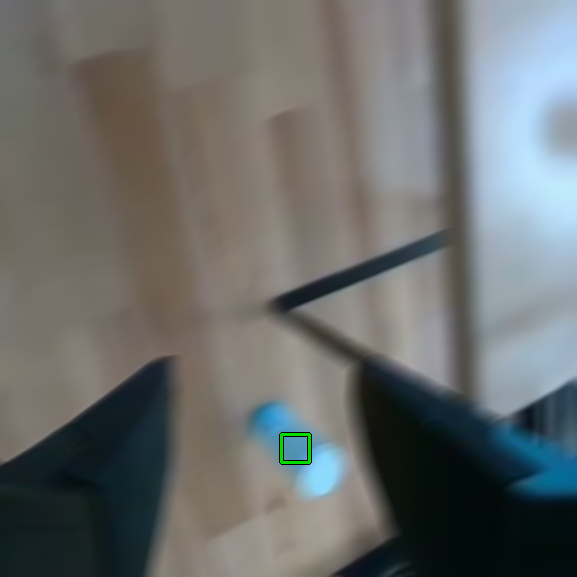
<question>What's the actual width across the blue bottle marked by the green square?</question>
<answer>Something like 0.9 inches.</answer>
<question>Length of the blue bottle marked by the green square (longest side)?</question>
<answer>close to 2.7 inches</answer>
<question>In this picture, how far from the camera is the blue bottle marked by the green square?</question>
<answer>Roughly 11.0 inches from the viewpoint.</answer>
